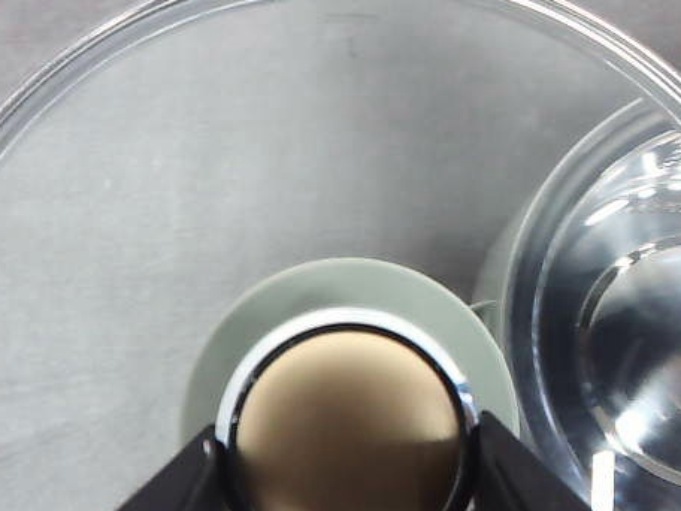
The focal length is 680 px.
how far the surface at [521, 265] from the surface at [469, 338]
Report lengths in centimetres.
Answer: 16.8
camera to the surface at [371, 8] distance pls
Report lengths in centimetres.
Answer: 48.8
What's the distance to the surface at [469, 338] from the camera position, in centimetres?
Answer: 13.4
